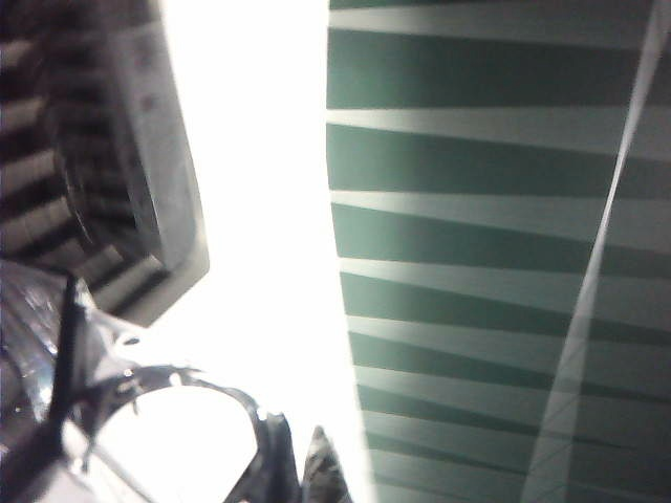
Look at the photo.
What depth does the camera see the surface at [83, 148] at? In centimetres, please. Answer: Estimated at 29.6 centimetres.
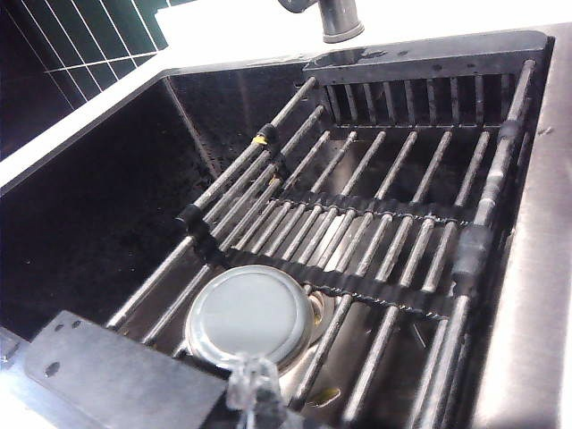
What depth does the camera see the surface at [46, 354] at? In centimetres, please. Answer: Estimated at 21.3 centimetres.
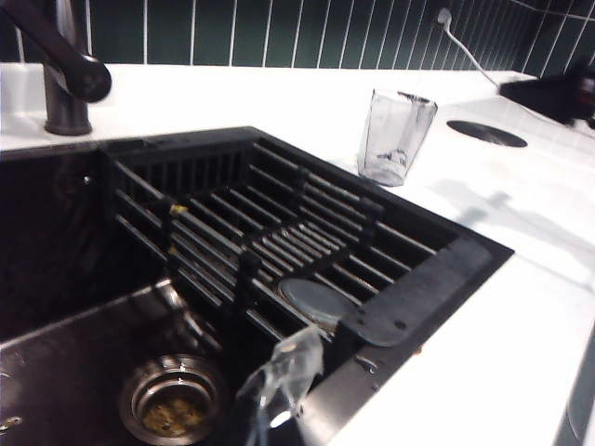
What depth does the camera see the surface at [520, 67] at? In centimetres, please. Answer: Estimated at 178.3 centimetres.
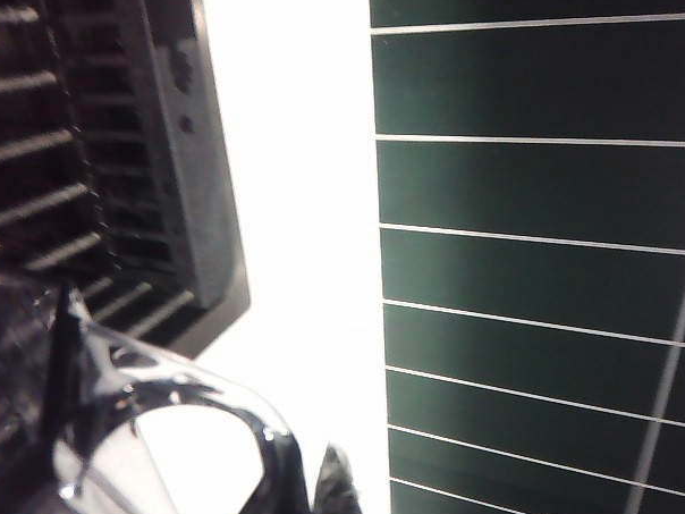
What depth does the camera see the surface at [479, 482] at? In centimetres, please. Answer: Estimated at 52.9 centimetres.
